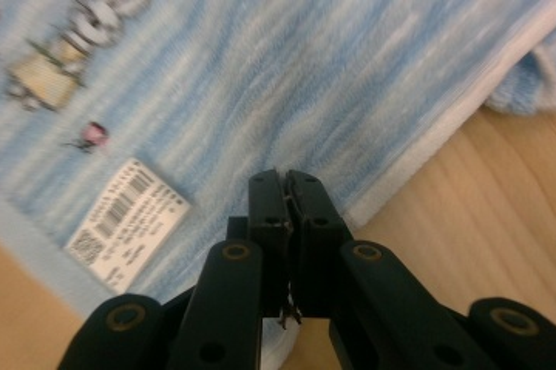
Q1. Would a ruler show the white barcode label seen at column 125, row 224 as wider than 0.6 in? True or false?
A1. true

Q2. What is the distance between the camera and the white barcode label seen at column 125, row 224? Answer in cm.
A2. 10.8 cm

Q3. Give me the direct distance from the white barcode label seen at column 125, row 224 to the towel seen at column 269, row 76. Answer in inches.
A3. 2.7 in

